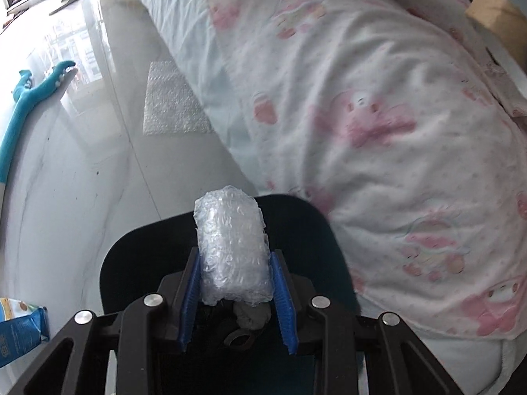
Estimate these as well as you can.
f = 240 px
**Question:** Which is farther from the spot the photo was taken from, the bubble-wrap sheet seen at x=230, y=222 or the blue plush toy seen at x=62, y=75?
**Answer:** the blue plush toy

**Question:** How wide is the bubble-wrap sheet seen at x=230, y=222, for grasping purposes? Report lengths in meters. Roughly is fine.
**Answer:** 0.03m

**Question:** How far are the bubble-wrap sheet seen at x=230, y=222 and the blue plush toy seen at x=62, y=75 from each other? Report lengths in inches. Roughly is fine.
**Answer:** 32in

